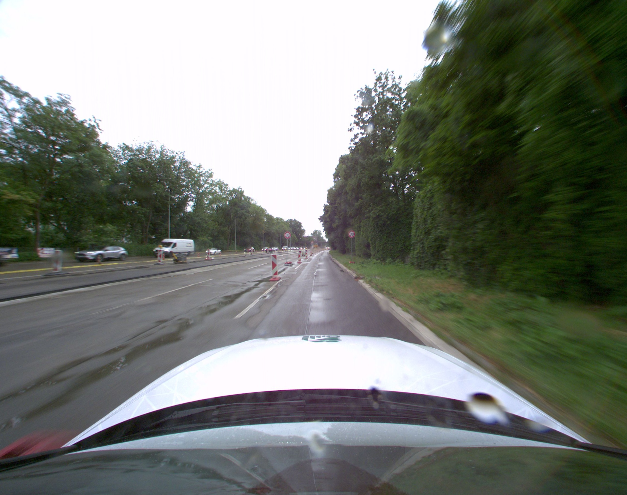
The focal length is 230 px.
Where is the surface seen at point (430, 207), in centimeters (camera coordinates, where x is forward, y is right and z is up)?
(1133, 546, 186)

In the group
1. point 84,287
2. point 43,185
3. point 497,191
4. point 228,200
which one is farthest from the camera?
point 228,200

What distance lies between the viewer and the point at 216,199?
1869 inches

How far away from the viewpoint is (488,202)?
707 cm

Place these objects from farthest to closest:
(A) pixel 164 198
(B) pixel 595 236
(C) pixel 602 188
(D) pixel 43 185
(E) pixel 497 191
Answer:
(A) pixel 164 198
(D) pixel 43 185
(E) pixel 497 191
(B) pixel 595 236
(C) pixel 602 188

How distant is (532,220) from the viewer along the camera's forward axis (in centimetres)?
571

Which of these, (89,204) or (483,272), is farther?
(89,204)

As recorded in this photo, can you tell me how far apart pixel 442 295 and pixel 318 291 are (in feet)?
12.9

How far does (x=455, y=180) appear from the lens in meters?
7.74

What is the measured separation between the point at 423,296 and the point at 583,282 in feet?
11.2

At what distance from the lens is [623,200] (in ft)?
13.4

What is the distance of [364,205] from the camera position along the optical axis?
78.5 ft

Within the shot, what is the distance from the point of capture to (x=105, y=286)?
31.6 ft

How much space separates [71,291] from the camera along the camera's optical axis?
838cm

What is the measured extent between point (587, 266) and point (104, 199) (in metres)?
38.8

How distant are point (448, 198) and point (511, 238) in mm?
2938

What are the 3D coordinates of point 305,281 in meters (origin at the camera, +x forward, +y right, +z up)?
(10.73, -0.56, -1.59)

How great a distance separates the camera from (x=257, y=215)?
70775 mm

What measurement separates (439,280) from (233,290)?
295 inches

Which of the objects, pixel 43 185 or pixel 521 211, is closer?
pixel 521 211

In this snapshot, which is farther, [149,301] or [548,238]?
[149,301]

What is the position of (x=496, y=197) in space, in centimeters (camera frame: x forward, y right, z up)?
(695, 528, 143)

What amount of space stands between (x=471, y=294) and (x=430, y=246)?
18.5ft
